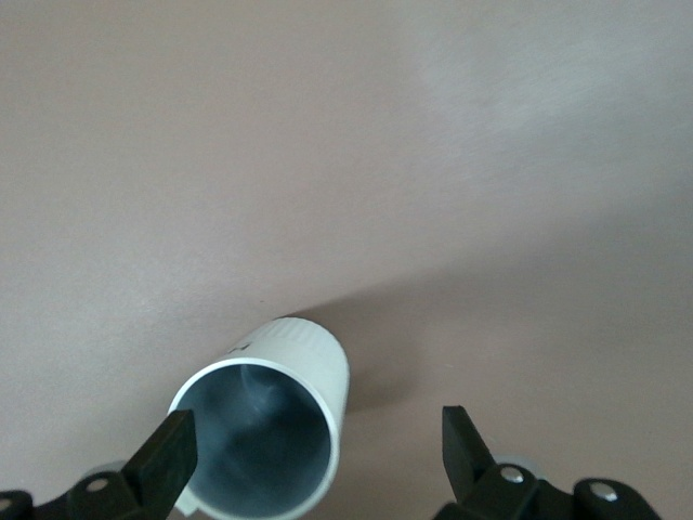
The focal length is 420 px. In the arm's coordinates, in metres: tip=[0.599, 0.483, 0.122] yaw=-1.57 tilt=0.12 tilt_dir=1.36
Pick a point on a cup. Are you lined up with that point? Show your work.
Cup: at (267, 403)
Going straight down, the gripper lands at: (327, 400)
Offset right in the image ≈ -0.048 m
Offset up in the image ≈ -0.034 m
Image right, in the arm's axes = (cos(yaw), sin(yaw)) = (cos(-1.57), sin(-1.57)) = (0.001, -1.000)
Image up, in the arm's axes = (-sin(yaw), cos(yaw)) = (1.000, 0.001)
Move = offset right × image right + offset up × image up = -0.048 × (0.001, -1.000) + (-0.034) × (1.000, 0.001) = (-0.034, 0.048) m
Target = tip + move = (0.599, 0.483) + (-0.034, 0.048) = (0.565, 0.531) m
Distance to move = √((-0.034)² + 0.048²) = 0.059 m
Lined up (within 0.02 m)? 0.059 ≥ 0.02, so no
